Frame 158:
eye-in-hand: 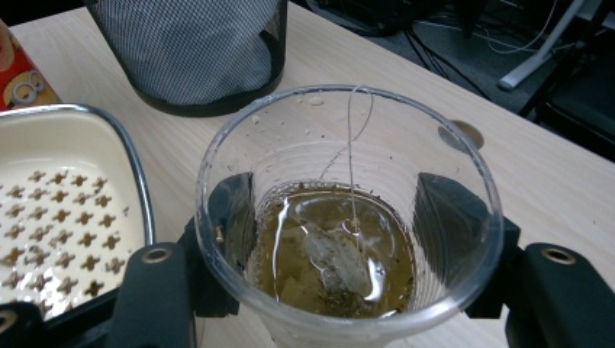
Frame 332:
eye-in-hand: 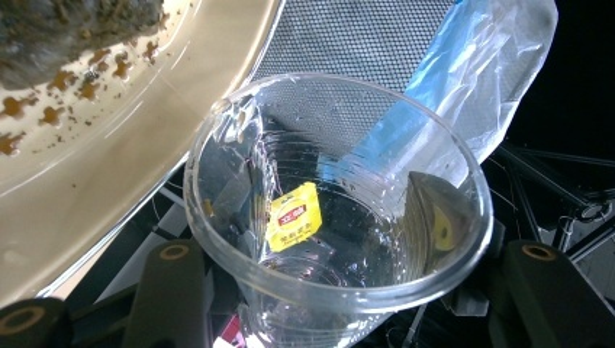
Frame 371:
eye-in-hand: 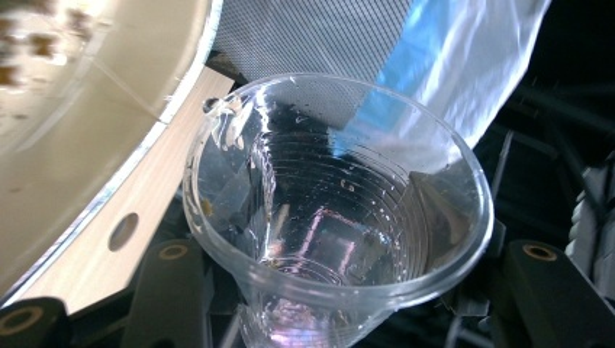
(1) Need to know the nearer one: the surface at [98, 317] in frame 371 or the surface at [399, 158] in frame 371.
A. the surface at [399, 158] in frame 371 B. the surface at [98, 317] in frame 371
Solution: B
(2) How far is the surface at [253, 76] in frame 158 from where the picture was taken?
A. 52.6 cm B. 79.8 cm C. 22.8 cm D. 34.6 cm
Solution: D
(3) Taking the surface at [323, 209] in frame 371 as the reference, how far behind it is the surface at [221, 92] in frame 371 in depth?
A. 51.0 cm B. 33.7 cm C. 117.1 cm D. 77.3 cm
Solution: B
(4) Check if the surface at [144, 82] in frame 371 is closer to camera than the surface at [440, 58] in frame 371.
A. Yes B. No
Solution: A
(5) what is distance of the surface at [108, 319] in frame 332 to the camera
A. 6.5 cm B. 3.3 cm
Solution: A
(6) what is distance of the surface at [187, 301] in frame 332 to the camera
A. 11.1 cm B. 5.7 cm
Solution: B
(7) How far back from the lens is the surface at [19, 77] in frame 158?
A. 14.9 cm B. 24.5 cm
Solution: B
